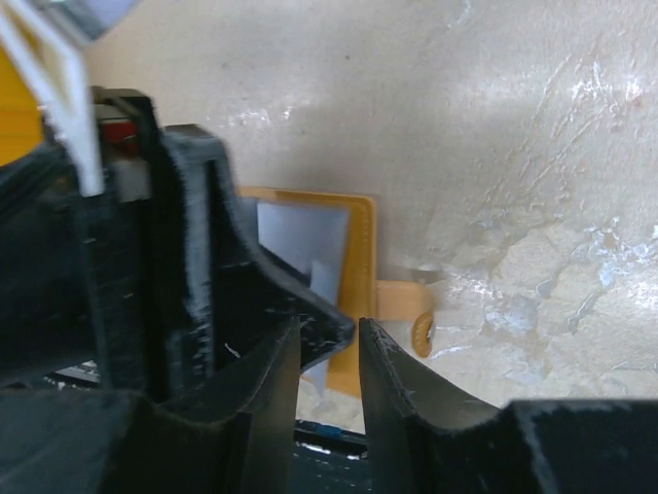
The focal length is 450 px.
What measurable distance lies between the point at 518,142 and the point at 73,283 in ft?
0.586

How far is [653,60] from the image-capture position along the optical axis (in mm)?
172

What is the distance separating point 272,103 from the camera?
23.1 cm

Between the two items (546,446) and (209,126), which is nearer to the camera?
(546,446)

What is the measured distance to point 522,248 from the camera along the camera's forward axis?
20.5 cm

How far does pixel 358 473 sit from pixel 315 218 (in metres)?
0.157

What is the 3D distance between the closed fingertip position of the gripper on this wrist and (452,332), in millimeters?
102

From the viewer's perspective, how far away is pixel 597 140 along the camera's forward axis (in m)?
0.184

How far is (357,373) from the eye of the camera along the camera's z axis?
0.245m

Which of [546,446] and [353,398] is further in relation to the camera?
[353,398]

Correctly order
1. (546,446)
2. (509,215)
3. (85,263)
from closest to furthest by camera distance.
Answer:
(546,446) < (85,263) < (509,215)

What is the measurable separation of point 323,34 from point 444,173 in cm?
8.8

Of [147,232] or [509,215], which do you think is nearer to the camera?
[147,232]

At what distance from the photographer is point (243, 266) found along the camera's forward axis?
0.445 feet

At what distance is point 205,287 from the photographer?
0.128 meters

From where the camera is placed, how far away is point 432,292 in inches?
8.87

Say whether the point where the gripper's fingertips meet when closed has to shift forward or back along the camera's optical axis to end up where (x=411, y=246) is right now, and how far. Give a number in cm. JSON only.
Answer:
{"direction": "forward", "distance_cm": 7.6}

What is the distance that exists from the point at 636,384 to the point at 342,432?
0.156 meters

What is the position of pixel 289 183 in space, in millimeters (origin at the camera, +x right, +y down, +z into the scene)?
(-21, -34, 239)

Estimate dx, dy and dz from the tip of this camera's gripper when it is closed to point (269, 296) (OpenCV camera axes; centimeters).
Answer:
(-1.9, -1.2, 0.2)

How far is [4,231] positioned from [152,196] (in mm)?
36

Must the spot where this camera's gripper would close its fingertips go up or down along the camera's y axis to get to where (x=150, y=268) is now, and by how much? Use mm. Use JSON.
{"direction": "up", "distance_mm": 23}

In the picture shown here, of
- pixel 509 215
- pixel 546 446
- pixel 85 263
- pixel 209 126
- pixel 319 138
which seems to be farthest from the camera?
pixel 209 126

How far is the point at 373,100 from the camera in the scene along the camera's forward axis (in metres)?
0.213

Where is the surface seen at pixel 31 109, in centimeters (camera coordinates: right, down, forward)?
(-17.0, -7.8, 25.5)

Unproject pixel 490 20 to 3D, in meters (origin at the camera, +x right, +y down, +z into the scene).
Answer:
(0.068, -0.096, 0.188)

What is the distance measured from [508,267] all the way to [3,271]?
0.632 feet
